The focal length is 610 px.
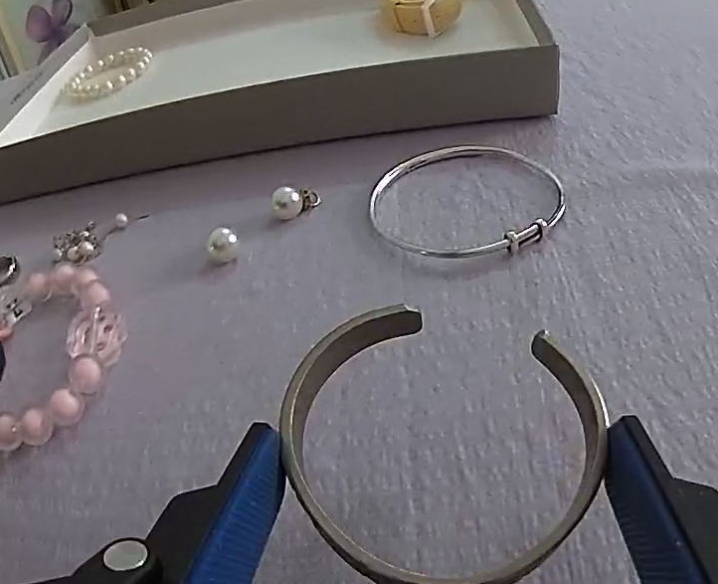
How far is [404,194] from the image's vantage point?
0.23 meters

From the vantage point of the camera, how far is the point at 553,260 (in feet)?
0.63

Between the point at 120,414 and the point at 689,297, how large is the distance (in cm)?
18.1

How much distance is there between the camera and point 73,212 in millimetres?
276

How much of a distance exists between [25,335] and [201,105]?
12.3 centimetres

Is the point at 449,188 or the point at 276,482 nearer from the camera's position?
the point at 276,482

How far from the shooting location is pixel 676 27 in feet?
1.04

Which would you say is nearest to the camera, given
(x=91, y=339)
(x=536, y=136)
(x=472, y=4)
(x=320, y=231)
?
(x=91, y=339)

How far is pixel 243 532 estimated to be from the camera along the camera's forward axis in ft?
0.31

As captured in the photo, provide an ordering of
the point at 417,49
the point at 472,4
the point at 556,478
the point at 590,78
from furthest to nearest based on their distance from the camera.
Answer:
the point at 472,4
the point at 417,49
the point at 590,78
the point at 556,478

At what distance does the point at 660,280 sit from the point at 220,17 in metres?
0.37

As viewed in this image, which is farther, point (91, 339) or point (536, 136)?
point (536, 136)

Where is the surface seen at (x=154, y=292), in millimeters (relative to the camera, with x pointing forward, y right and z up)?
(220, -76, -1)

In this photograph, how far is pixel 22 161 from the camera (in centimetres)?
27.9

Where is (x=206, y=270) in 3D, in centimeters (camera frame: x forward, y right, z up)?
(22.4, -5.7, 0.8)

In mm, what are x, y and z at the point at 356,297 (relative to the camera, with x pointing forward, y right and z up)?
(198, -1, -2)

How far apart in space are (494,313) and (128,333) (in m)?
0.13

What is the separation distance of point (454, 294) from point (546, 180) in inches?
2.69

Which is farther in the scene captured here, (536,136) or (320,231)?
(536,136)

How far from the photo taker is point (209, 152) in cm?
27.5

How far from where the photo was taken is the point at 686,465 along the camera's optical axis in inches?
5.22

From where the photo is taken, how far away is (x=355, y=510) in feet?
0.48

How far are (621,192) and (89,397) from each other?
0.661 ft
